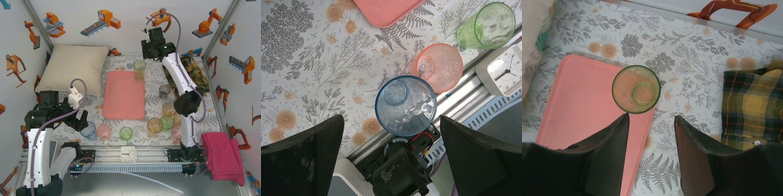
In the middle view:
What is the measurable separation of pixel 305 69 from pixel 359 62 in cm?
10.9

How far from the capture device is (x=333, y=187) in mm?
308

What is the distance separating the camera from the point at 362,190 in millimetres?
326

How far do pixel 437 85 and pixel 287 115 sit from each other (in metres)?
0.311

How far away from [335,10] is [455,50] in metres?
0.236

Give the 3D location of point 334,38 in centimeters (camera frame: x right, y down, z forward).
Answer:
(-11.0, -11.8, 31.7)

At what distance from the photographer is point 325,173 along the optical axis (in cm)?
10.9

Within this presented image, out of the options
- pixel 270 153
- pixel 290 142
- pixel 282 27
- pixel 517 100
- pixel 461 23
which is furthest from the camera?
pixel 517 100

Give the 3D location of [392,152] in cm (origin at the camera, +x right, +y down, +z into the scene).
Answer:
(0.6, 11.1, 32.5)

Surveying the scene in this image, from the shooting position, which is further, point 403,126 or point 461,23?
point 461,23

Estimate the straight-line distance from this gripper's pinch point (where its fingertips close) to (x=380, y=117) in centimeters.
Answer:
6.5

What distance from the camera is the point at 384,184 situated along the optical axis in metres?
0.238

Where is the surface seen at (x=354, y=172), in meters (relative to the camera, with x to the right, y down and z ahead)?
(-0.077, 0.162, 0.345)

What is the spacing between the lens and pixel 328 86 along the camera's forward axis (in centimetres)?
33.2

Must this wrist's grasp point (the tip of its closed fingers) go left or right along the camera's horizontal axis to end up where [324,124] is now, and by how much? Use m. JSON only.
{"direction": "left", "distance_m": 0.049}

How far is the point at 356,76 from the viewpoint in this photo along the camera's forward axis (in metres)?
0.334

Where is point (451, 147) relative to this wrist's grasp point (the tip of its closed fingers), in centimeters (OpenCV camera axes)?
(4.5, 1.8, -3.0)

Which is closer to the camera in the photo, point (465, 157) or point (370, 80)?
point (465, 157)

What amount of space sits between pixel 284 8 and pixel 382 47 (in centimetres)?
19.8

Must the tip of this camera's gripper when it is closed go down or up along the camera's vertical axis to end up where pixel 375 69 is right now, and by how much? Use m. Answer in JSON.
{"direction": "up", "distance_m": 0.078}

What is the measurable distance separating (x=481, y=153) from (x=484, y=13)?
0.303 meters

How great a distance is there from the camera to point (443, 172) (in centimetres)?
39.6

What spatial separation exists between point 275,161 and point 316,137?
0.034 meters

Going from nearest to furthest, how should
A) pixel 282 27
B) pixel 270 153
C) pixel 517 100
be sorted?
pixel 270 153 → pixel 282 27 → pixel 517 100

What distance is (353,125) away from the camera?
353 mm

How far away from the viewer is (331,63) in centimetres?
32.5
